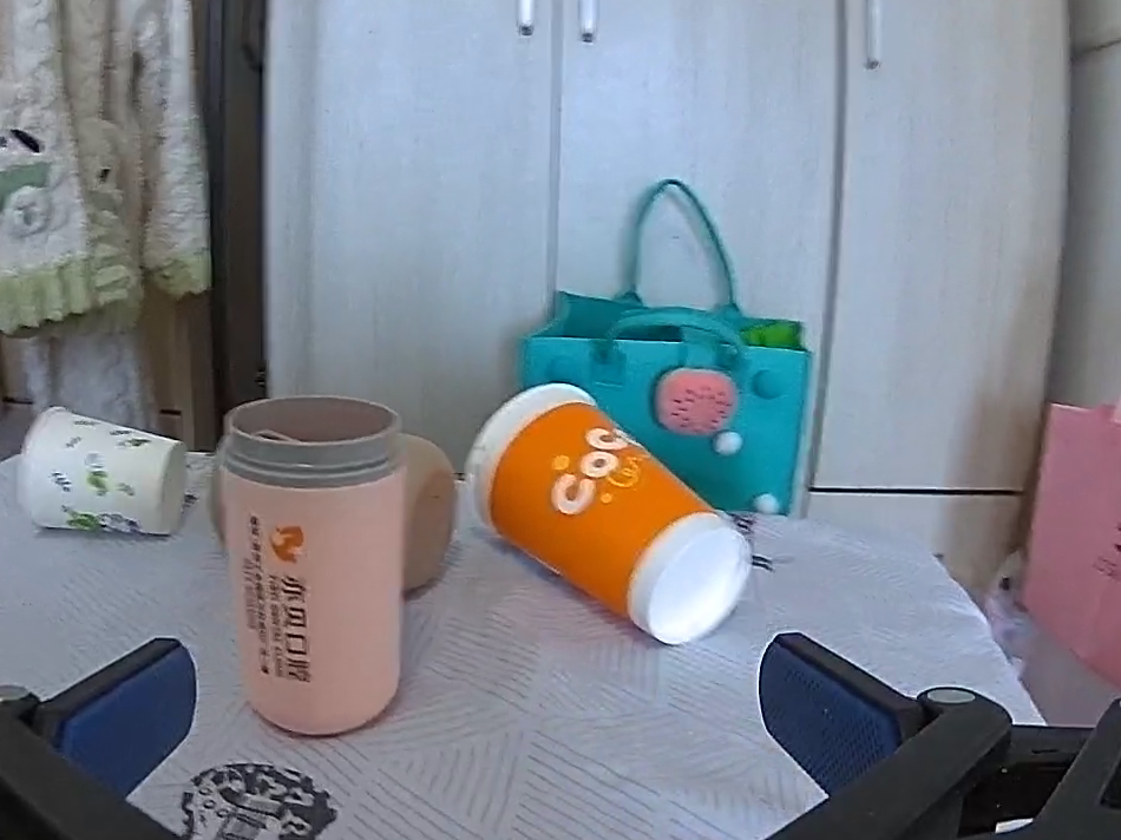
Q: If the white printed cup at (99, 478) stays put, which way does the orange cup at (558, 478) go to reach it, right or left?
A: left
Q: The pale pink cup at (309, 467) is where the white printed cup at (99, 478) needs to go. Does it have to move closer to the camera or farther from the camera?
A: closer
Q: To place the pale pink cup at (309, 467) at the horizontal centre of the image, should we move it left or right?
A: right
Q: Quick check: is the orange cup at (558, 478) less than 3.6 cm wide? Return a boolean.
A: false
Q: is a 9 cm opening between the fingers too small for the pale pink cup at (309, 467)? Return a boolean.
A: false
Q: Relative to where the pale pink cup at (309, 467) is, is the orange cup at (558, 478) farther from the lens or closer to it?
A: farther
